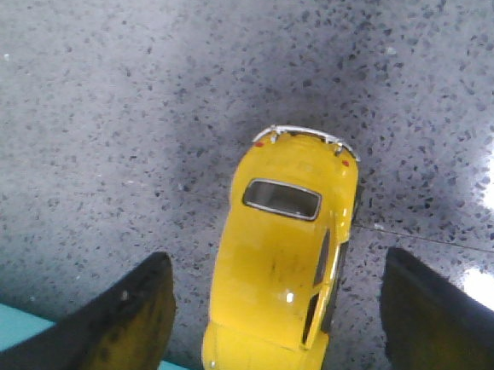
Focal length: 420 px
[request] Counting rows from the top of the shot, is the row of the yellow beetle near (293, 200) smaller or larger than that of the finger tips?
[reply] smaller
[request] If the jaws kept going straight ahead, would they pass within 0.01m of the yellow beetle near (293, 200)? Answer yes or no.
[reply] no
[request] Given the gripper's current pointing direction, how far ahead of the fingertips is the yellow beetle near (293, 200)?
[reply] 2.6cm
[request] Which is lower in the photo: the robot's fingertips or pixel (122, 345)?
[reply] pixel (122, 345)
